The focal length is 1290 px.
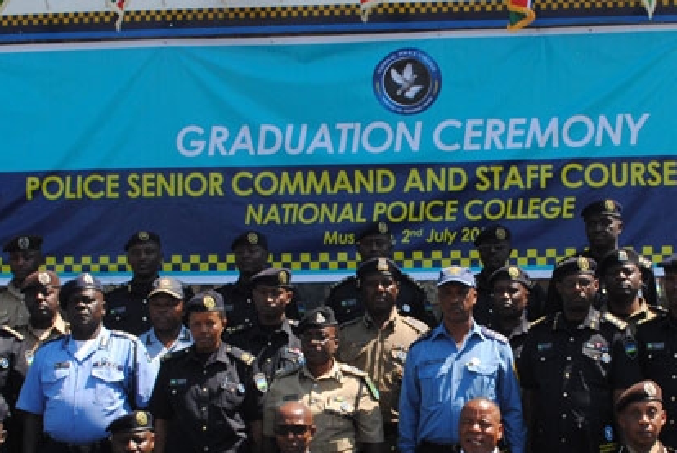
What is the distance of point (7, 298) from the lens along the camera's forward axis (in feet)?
28.3

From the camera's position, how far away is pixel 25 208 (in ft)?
27.7

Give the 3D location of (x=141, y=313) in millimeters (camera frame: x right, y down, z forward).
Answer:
(-1126, 499, 7474)

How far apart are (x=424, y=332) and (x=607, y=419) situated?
1.07 meters

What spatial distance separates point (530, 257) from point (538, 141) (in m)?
0.72

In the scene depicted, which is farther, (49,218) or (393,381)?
(49,218)

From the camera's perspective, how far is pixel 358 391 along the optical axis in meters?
6.19

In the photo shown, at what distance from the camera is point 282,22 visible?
27.2 ft

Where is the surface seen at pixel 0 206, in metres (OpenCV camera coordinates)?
(-2.16, -0.12, 8.49)

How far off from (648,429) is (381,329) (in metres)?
1.62

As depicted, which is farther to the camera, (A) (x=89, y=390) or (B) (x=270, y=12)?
(B) (x=270, y=12)

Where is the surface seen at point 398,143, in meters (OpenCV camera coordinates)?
(0.38, -0.52, 8.12)

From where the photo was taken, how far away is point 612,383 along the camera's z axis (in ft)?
19.7

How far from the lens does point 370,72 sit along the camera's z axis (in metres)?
8.16

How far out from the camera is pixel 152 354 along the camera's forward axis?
22.3ft

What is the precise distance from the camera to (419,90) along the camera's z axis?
8.10m

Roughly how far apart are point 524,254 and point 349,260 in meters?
1.10

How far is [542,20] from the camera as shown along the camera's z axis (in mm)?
7966

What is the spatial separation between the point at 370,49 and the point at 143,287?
2058 millimetres

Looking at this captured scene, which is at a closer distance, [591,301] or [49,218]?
[591,301]

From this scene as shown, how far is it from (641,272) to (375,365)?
1467 millimetres
